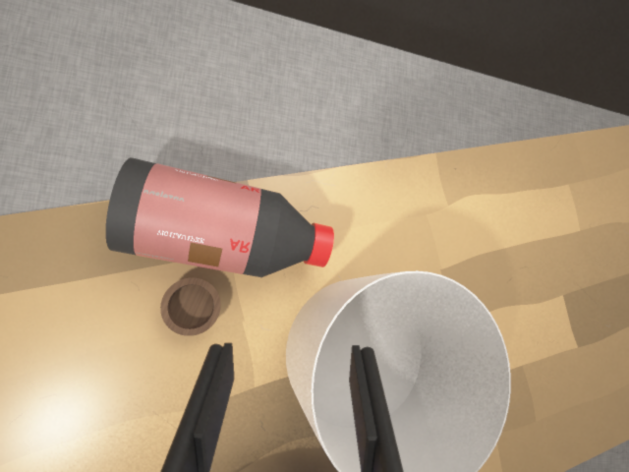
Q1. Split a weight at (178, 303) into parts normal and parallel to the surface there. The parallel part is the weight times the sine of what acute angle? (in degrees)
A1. Approx. 0 degrees.

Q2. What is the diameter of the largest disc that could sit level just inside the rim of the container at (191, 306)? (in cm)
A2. Approx. 3.0 cm.

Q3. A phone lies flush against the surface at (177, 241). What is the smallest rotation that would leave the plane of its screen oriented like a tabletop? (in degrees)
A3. Approx. 38 degrees.

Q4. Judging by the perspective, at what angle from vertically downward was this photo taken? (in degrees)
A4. Approx. 17 degrees.

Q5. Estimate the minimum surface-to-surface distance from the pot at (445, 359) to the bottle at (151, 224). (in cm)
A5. Approx. 1.6 cm.

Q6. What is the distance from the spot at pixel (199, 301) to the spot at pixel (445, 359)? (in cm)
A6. Approx. 18.7 cm.

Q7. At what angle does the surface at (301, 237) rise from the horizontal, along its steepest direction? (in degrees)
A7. Approx. 32 degrees.

